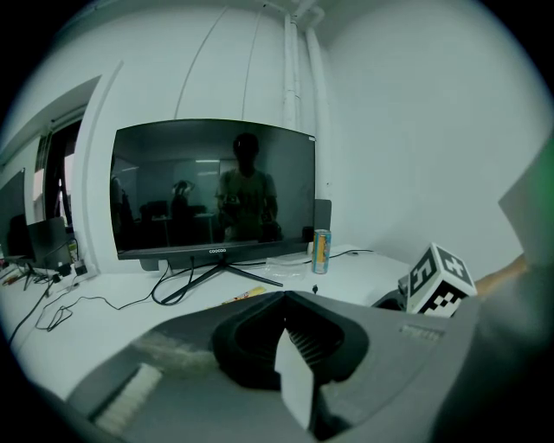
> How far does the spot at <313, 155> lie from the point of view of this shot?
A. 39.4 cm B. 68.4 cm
A.
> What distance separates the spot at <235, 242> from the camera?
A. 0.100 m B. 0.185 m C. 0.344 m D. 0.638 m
C.
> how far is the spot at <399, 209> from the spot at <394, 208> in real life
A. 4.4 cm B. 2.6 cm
B.
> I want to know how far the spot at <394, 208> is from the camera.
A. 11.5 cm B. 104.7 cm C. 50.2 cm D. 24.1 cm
C.
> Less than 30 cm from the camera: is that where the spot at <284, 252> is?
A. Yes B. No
B.
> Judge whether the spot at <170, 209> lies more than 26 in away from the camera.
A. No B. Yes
A.
